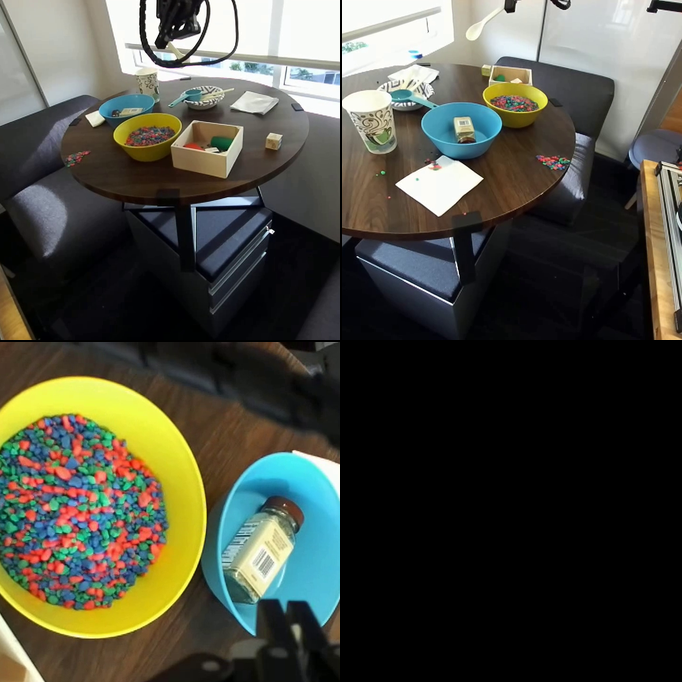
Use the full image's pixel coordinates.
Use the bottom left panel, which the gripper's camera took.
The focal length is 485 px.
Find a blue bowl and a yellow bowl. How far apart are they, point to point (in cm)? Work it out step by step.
Blue bowl: pixel (322, 560), depth ≈ 50.4 cm
Yellow bowl: pixel (184, 501), depth ≈ 38.8 cm
Offset in the image plane ≈ 14.7 cm
Depth offset = 50.4 − 38.8 = 11.6 cm
Straight-line distance = √(offset in the image plane² + depth offset²) = √(14.7² + 11.6²) = 18.7 cm
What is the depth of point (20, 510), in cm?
32.1
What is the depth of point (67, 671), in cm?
39.2
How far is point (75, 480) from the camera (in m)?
0.335
